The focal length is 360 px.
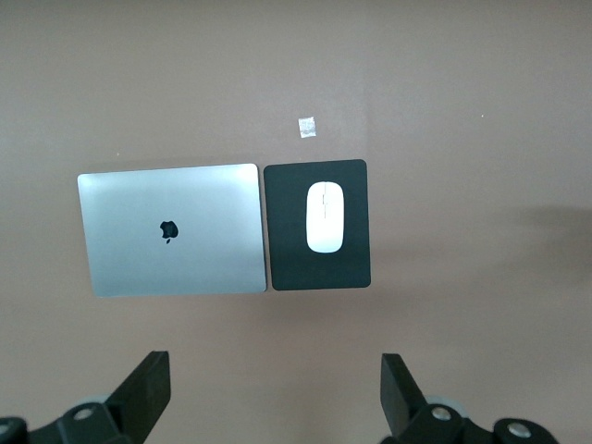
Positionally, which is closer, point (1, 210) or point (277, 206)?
point (277, 206)

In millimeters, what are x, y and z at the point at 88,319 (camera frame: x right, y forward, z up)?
(-376, 635, -167)

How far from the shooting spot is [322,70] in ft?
1.77

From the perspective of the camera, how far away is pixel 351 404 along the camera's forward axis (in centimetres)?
62.2

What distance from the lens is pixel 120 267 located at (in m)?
0.61

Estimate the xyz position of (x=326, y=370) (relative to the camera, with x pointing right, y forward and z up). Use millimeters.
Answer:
(48, 615, -248)

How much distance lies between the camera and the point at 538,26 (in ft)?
1.67

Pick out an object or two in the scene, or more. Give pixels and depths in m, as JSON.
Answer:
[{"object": "small pale scrap", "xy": [307, 127], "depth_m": 0.555}]

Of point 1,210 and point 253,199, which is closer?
point 253,199

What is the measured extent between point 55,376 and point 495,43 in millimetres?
926

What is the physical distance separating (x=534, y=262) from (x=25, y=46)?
878mm

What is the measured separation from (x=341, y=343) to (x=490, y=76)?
476 mm

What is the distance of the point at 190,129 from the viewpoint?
57.0 cm

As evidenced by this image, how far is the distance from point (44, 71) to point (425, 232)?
0.66m

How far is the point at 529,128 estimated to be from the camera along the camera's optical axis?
20.91 inches

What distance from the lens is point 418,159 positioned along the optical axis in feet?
1.81

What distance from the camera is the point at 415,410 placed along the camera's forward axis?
0.11m
